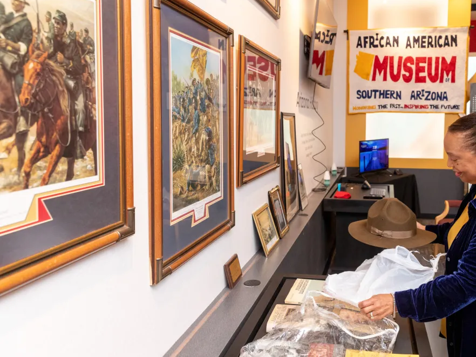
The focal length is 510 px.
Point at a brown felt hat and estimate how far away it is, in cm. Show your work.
Location: (390, 227)
Endpoints: (350, 223), (435, 234)
Size in pixels = √((435 - 350)² + (234 - 223)²) = 86 px
Real size ≈ 39.1 cm
Distance from the camera = focal length · real size / size in pixels = 510 · 39.1 / 86 = 231.9 cm
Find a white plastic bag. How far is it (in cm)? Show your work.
Location: (381, 276)
Endpoints: (325, 291), (443, 254)
Size in pixels = √((443 - 325)² + (291 - 254)²) = 124 px
Real size ≈ 43.3 cm
Distance from the camera = focal length · real size / size in pixels = 510 · 43.3 / 124 = 178.1 cm
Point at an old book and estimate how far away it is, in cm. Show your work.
Location: (303, 290)
Endpoints: (284, 300), (324, 280)
Size in pixels = √((324 - 284)² + (300 - 280)²) = 45 px
Real size ≈ 15.8 cm
Distance from the camera = focal length · real size / size in pixels = 510 · 15.8 / 45 = 179.1 cm
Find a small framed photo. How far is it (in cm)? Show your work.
Location: (266, 228)
Endpoints: (260, 206), (268, 256)
Size in pixels = √((268 - 260)² + (256 - 206)²) = 51 px
Real size ≈ 21.9 cm
Distance from the camera = focal length · real size / size in pixels = 510 · 21.9 / 51 = 219.0 cm
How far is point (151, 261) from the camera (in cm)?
134.2
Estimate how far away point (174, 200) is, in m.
1.43
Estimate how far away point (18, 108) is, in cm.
98.8
